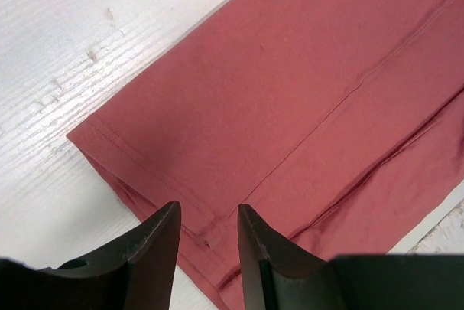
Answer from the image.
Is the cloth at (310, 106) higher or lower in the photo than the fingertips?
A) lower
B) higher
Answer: B
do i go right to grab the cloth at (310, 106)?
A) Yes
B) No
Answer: A
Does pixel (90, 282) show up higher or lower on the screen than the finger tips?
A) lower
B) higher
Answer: A
